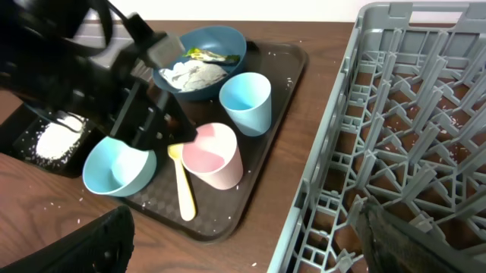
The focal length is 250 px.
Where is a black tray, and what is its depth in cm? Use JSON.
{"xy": [277, 60], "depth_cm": 50.6}
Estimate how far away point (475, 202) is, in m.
0.251
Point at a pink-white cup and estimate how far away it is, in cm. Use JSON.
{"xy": [211, 158], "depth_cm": 36.5}
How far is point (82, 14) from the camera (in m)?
0.203
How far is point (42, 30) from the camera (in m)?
0.192
